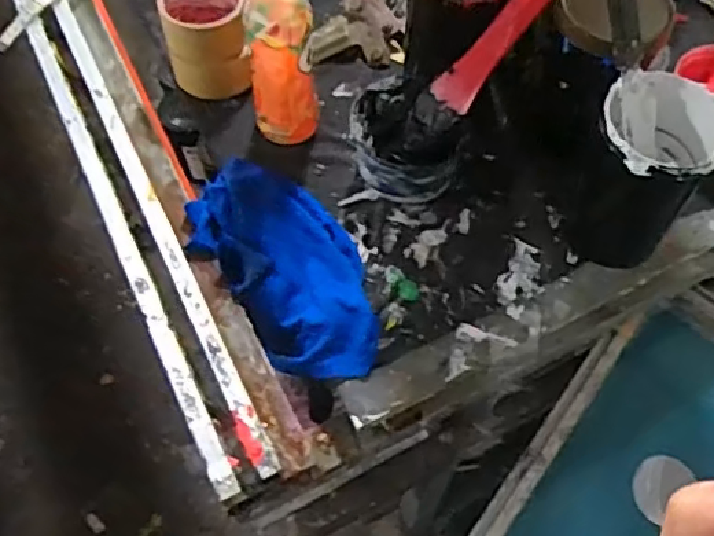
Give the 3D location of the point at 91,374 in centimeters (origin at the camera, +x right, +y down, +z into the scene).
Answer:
(-53.5, 21.3, 163.4)

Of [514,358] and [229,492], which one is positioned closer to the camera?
[229,492]

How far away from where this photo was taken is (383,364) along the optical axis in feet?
2.274

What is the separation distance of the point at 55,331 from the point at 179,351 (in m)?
1.092

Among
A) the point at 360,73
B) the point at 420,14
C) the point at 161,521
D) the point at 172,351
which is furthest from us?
the point at 161,521

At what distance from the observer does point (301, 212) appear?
29.20 inches

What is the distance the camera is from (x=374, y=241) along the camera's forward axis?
2.469 feet

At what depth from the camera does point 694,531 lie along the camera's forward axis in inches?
9.04

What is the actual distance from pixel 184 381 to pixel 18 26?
0.474 metres

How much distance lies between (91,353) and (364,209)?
1.054 m

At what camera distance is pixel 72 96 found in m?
0.830

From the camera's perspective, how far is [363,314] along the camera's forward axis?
686mm

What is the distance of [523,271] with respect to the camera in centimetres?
73.6

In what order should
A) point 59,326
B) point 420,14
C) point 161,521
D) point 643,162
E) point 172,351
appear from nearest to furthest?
point 643,162
point 172,351
point 420,14
point 161,521
point 59,326

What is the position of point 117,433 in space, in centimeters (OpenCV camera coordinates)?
(-46.6, 32.1, 158.3)

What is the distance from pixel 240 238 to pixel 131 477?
0.975m

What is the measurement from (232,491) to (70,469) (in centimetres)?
105.6

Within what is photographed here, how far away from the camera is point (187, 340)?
70.1 cm

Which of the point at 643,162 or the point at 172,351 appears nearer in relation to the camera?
the point at 643,162

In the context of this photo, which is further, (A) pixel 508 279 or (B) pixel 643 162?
(A) pixel 508 279

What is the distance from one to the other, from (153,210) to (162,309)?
4.11 inches

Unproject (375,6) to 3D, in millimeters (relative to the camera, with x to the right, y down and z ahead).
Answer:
(21, -295, 860)

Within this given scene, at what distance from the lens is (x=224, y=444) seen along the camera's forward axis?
2.097 ft
